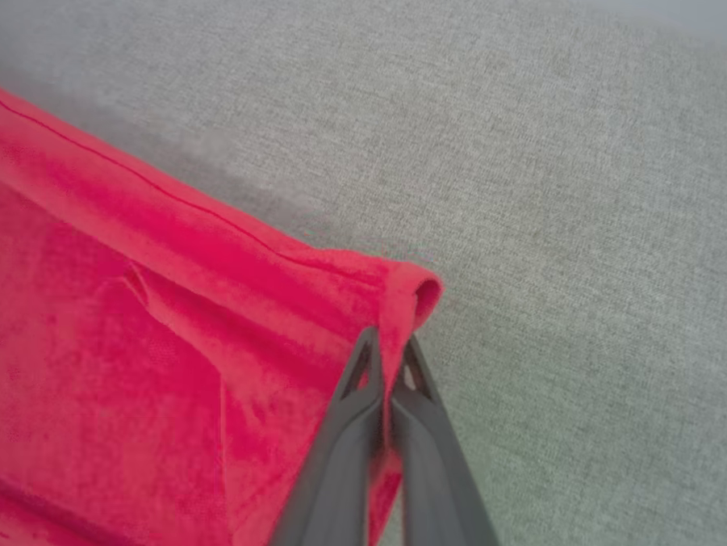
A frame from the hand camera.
The spot at (x=573, y=426) is at a depth of fourteen centimetres.
The spot at (x=132, y=459) is at a depth of fifteen centimetres.
The spot at (x=161, y=39) and the spot at (x=173, y=426) differ in depth, and the closer of them is the spot at (x=173, y=426).
In this image, the depth of the spot at (x=365, y=145) is roughly eighteen centimetres.
Of the spot at (x=713, y=381) and the spot at (x=18, y=92), the shallower in depth is the spot at (x=713, y=381).
From the spot at (x=18, y=92) to the spot at (x=173, y=426) it is twenty centimetres.
